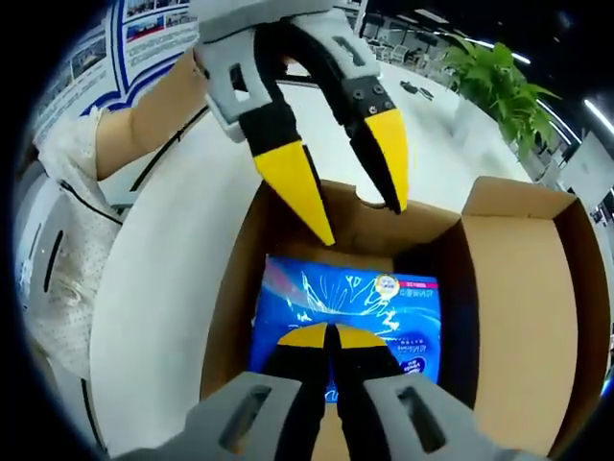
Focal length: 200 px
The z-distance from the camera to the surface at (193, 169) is 24 centimetres.
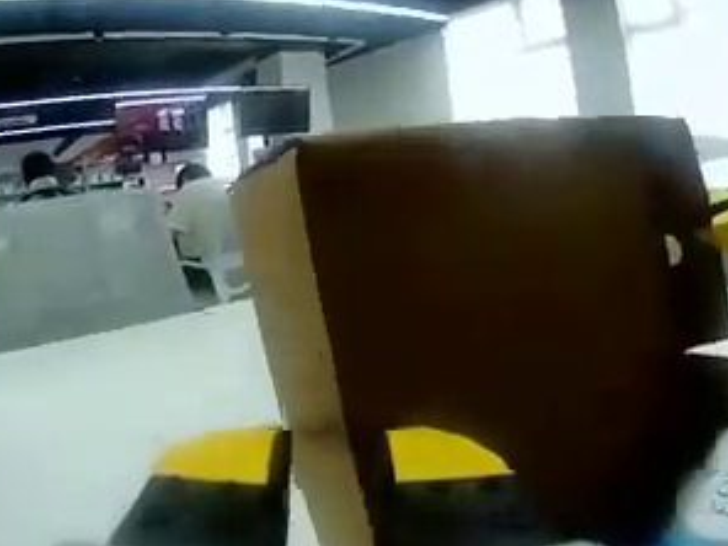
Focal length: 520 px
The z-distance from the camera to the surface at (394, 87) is 563 centimetres.
